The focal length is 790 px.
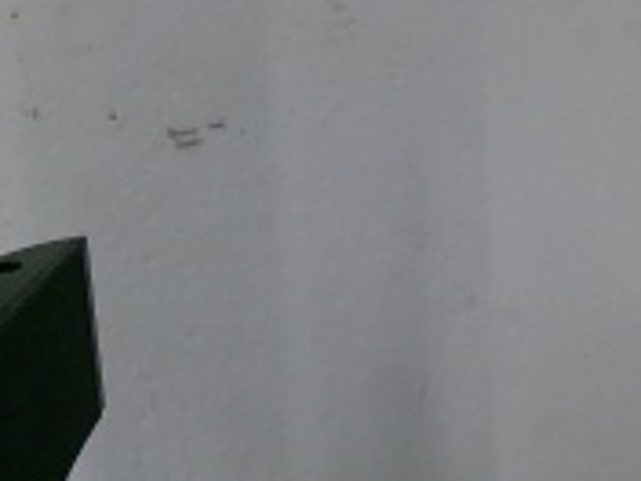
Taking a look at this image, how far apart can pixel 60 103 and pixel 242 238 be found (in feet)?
0.208

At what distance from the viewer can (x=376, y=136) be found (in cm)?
21.5

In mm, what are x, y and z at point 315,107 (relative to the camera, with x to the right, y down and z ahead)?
(-1, -36, 216)

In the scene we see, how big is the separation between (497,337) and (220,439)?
3.25 inches

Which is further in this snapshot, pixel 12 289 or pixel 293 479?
pixel 293 479

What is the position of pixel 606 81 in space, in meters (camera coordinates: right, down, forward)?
(0.076, -0.042, 0.208)

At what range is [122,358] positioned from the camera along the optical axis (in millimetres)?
225

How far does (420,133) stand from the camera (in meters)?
0.214

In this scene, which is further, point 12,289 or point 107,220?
point 107,220

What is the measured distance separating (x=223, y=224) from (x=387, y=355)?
2.28 inches

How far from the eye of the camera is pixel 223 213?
220mm

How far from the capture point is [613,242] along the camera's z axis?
21.0 centimetres

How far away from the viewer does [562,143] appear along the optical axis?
210 mm

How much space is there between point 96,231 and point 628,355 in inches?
5.93

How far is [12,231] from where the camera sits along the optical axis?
8.91 inches

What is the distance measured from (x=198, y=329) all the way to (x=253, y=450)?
0.123 feet

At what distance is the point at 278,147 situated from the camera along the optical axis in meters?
0.218

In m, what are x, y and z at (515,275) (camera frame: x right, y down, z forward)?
(0.053, 0.009, 0.213)

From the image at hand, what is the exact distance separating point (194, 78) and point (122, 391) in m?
0.090

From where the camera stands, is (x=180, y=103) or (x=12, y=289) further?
(x=180, y=103)

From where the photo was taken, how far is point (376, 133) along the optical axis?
0.705 ft
